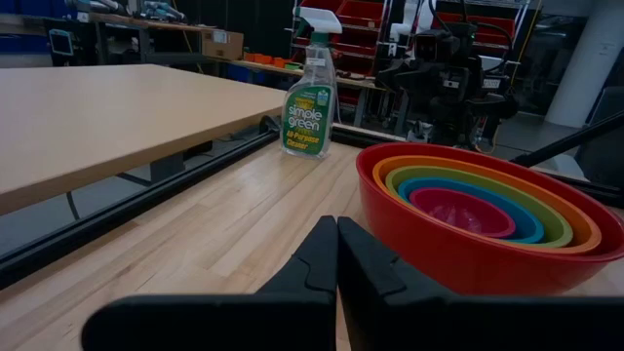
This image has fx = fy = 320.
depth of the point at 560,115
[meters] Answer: 4.476 m
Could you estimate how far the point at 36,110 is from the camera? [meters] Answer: 0.585 m
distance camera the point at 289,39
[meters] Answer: 4.539 m
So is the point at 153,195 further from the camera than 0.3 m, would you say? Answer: yes
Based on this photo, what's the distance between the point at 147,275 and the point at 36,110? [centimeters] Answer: 50.3 cm
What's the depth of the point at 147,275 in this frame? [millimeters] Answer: 309 mm
